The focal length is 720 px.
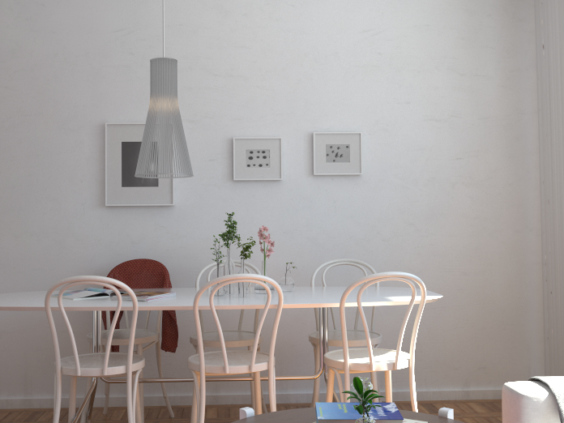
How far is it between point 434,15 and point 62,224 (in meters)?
2.75

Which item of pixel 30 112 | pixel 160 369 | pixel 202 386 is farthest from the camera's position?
pixel 30 112

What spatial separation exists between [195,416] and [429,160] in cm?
229

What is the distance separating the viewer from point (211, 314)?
14.9ft

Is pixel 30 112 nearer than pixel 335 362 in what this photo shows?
No

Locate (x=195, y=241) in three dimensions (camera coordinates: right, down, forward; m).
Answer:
(-0.55, 0.19, 4.55)

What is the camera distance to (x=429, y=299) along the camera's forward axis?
3.36 metres

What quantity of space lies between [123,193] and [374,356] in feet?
6.48

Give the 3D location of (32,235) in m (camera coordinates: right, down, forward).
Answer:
(-1.57, 0.15, 4.48)

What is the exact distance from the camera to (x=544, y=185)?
4.46 meters

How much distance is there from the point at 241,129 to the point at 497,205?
1734 mm

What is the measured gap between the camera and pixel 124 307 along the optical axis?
3135mm

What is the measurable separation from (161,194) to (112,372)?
1.62 m

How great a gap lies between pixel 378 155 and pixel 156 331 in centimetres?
178

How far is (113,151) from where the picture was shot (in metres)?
4.48

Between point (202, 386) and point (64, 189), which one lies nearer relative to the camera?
point (202, 386)

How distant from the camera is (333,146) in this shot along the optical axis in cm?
459

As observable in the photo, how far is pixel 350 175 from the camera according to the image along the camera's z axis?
15.2 ft

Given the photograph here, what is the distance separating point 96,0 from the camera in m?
4.54

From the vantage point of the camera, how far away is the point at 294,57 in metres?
4.63

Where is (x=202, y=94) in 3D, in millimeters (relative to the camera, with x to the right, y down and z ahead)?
(-512, -751, 4579)

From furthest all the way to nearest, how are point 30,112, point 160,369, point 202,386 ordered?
1. point 30,112
2. point 160,369
3. point 202,386

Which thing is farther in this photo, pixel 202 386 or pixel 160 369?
pixel 160 369
